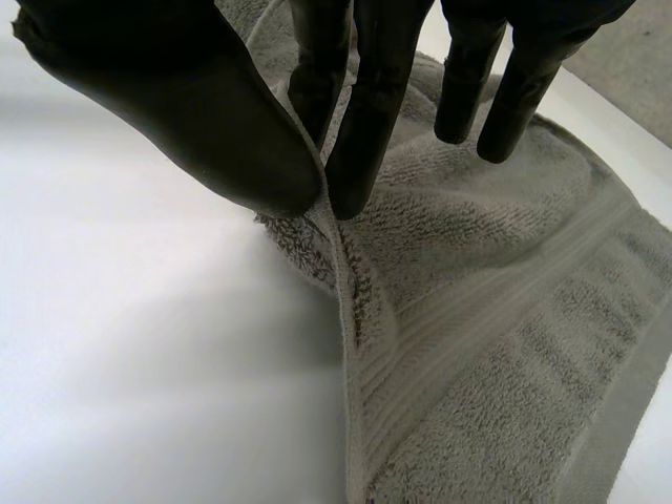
Q: Depth to the spot at pixel x=669, y=128, please. Answer in centimeters.
A: 61.2
Q: Report the depth value at the spot at pixel x=638, y=131. Answer in centimeters.
A: 61.7
Q: How far apart are the spot at pixel x=630, y=45 and the spot at pixel x=621, y=72 in real space, point to point? Answer in centimeters.
A: 4.0
Q: What is the distance between the camera and the spot at pixel x=657, y=144? Answer in centimeters.
A: 60.6
